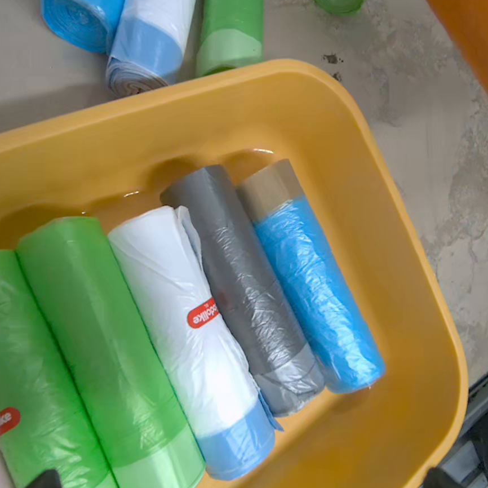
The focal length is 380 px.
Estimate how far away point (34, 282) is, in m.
0.191
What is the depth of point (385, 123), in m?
0.348
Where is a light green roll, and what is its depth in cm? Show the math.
Pixel: (230, 48)
Endpoints: (203, 8), (263, 10)
Span in pixels = √((263 - 203)² + (10 - 8)²) = 60 px
True span ≈ 4.2 cm
Distance = focal length × true span / span in pixels = 380 × 4.2 / 60 = 26.6 cm
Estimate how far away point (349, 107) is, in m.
0.240
